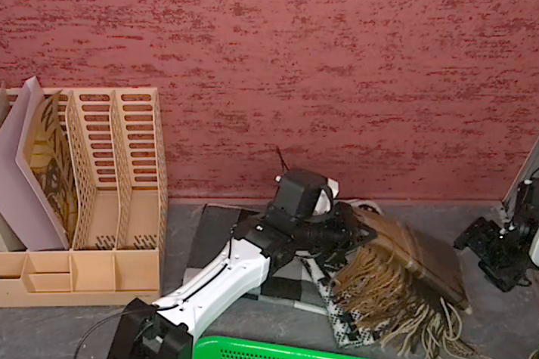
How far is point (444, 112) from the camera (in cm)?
108.5
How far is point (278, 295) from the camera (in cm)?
104.9
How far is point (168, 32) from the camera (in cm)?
95.5
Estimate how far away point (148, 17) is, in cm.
93.5
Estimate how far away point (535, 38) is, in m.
0.968
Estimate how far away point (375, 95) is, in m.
1.062
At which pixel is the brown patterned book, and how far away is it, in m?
(57, 154), 1.062 m
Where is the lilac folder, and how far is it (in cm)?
(5, 184), 92.2 cm
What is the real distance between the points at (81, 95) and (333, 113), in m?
0.494
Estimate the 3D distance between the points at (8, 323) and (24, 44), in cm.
50.6
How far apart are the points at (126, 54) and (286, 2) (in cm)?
29.7
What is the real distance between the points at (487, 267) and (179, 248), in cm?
59.2
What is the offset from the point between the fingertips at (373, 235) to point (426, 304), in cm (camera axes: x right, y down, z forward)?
9.9, 12.1, 2.0
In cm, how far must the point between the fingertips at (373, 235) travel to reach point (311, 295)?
18.0
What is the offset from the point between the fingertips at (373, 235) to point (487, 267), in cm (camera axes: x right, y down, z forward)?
19.9, 5.5, 0.4
